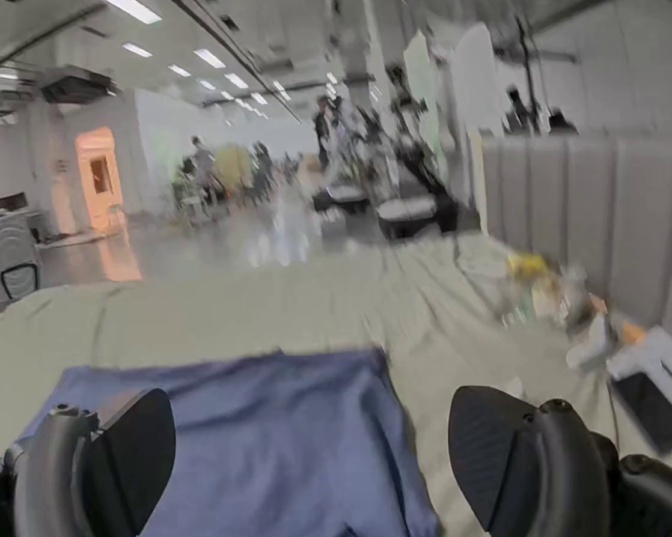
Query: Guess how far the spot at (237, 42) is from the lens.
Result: 6.70 m
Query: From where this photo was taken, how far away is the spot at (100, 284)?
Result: 1.17 m
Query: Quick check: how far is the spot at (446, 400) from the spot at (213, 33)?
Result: 7.68 m
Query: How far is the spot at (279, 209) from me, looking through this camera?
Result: 5.69 m
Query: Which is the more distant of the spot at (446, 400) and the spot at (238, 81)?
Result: The spot at (238, 81)
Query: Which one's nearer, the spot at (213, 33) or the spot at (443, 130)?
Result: The spot at (443, 130)
